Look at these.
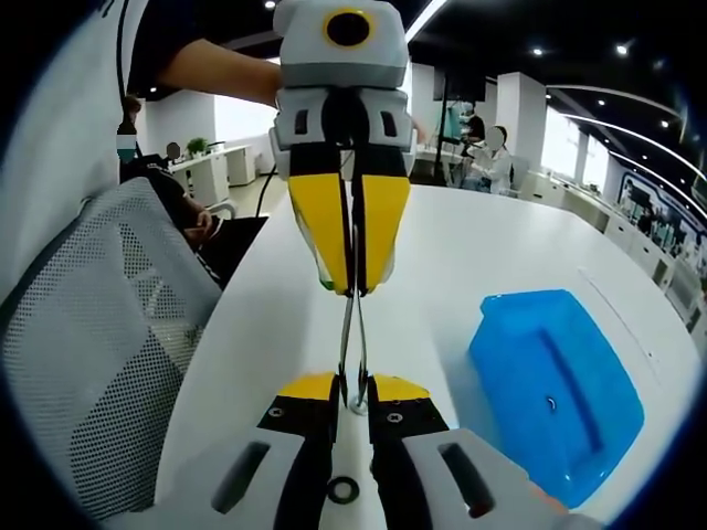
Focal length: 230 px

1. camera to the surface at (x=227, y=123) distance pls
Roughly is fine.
About 130 in
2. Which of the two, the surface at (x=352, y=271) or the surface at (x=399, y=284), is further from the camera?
The surface at (x=399, y=284)
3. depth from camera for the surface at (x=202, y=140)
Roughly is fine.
About 100 in
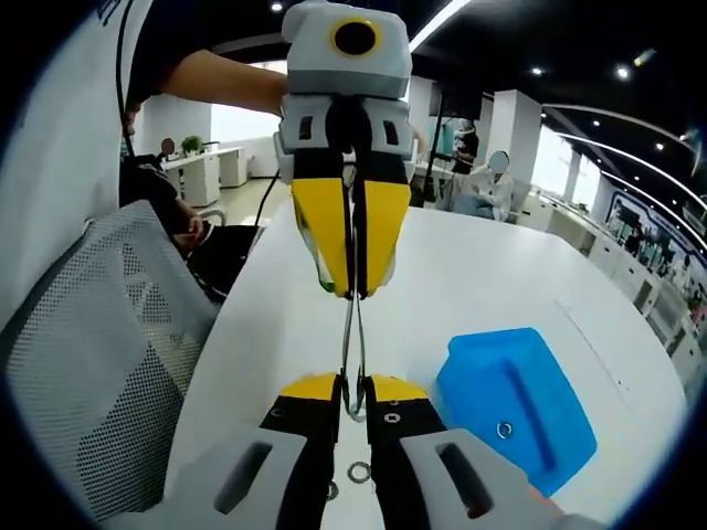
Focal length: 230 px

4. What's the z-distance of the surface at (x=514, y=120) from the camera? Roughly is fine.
About 103 in
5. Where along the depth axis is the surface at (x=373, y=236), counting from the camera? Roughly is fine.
About 4 in
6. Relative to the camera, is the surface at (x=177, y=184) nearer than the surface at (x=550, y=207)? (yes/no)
No
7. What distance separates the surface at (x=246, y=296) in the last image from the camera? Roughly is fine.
About 11 in
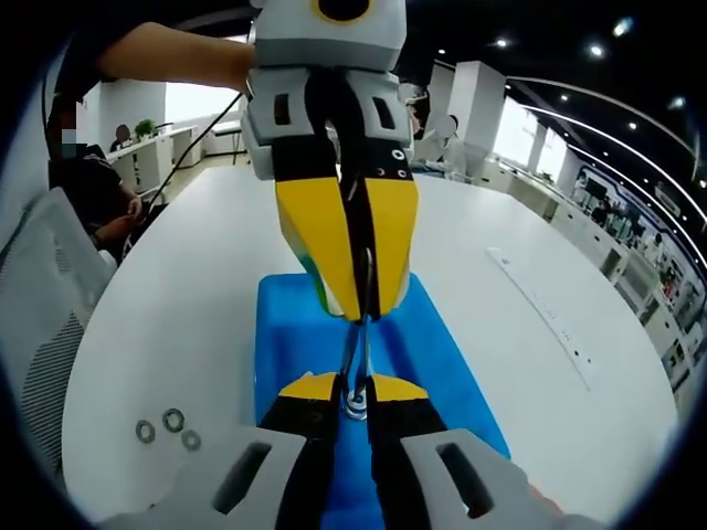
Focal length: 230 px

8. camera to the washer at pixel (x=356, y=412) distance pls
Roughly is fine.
About 5 in
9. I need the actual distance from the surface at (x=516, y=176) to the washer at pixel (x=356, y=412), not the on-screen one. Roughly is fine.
About 124 in
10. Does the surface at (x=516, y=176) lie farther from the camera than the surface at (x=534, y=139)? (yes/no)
No
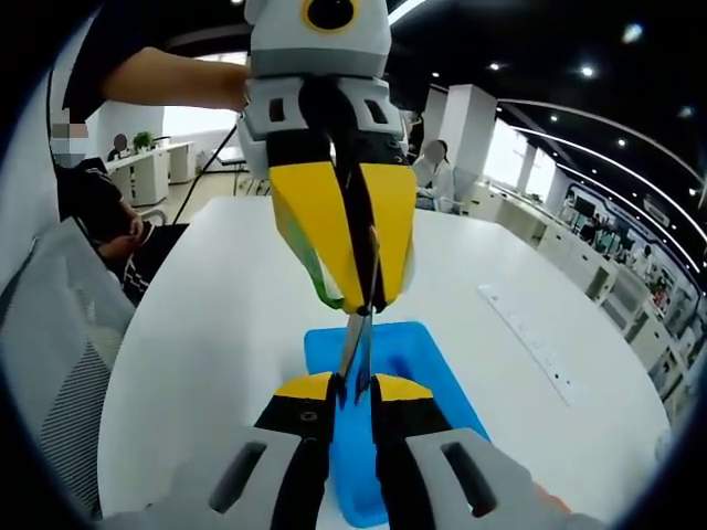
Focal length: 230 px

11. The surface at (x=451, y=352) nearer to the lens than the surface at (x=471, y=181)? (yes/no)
Yes
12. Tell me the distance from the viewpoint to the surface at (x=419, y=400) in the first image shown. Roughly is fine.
About 3 in
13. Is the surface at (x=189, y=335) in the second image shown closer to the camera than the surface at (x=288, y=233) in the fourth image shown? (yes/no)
No
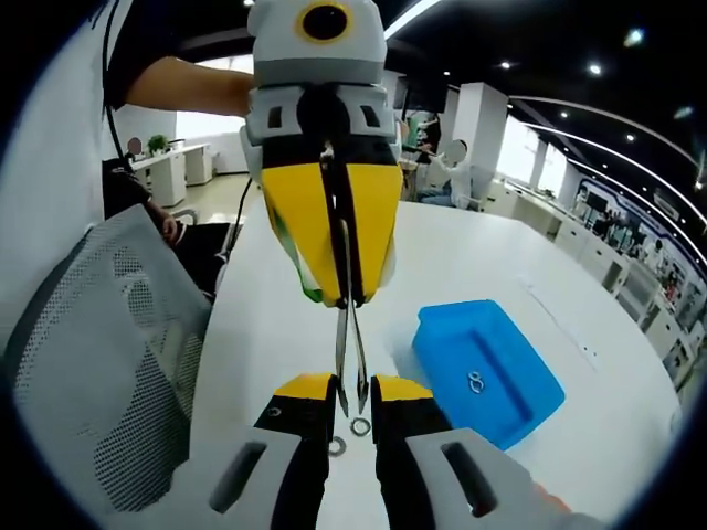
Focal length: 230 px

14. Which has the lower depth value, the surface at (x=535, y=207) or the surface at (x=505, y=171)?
The surface at (x=535, y=207)
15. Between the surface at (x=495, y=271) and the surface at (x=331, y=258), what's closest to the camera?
The surface at (x=331, y=258)
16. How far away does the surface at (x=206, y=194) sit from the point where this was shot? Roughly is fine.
About 109 in
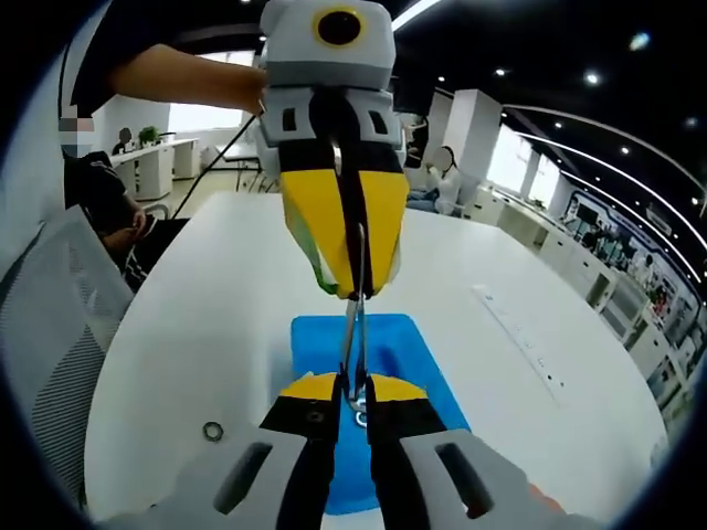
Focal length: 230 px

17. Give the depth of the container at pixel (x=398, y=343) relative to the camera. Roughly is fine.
About 9 in
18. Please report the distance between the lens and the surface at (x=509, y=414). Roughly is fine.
About 8 in
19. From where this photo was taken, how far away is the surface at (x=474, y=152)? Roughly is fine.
About 134 in
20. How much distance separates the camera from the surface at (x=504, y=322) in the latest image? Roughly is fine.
About 14 in
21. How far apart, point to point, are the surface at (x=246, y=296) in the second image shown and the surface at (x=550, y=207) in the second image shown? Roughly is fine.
About 129 in
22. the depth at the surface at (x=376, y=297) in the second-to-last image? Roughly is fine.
About 13 in
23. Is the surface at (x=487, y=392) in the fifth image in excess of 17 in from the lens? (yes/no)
No
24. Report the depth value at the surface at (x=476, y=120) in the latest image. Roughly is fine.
About 120 in
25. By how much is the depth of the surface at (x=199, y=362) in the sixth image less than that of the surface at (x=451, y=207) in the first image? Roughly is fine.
12 in
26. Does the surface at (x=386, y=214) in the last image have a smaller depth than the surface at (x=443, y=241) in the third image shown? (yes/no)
Yes
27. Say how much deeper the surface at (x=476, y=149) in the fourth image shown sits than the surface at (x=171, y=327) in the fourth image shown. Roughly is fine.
About 127 in
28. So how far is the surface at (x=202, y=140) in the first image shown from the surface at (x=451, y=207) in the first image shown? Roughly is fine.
About 146 in
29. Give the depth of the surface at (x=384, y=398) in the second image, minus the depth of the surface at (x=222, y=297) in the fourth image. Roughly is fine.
-7 in
